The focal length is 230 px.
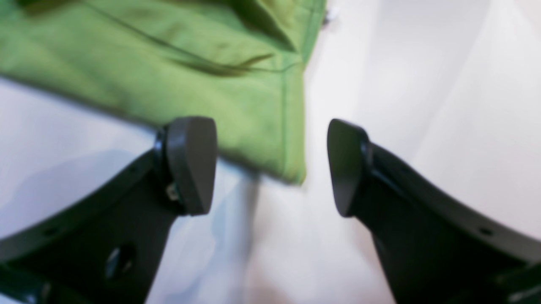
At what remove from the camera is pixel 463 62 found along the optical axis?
225 millimetres

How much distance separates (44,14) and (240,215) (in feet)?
0.539

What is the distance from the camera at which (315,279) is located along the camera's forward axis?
18.4 cm

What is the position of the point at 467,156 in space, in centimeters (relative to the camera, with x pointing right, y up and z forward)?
(19.8, -0.4, 23.1)

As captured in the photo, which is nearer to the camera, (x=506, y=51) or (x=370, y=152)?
(x=370, y=152)

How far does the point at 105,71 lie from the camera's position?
5.27 inches

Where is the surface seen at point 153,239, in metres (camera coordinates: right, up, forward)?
(-0.039, -0.029, 0.077)

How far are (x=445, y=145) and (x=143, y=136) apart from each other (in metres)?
0.259

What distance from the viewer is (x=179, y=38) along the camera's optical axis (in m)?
0.147

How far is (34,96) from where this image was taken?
0.127m

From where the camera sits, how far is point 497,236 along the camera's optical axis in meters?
0.047

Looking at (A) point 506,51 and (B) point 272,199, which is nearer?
(B) point 272,199

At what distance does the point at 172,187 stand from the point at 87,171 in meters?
0.093

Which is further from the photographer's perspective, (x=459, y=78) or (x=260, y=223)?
(x=459, y=78)

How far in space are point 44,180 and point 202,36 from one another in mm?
126

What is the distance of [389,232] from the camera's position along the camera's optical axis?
0.071m

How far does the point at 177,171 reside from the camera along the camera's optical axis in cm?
7.6

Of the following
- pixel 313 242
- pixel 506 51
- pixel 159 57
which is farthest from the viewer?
pixel 506 51

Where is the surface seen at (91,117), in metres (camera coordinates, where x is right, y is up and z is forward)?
(-0.105, 0.020, 0.135)

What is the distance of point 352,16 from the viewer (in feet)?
0.608

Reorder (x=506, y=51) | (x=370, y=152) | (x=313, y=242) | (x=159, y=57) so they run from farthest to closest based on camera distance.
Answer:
(x=506, y=51) → (x=313, y=242) → (x=159, y=57) → (x=370, y=152)

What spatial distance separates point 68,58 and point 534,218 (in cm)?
47.2
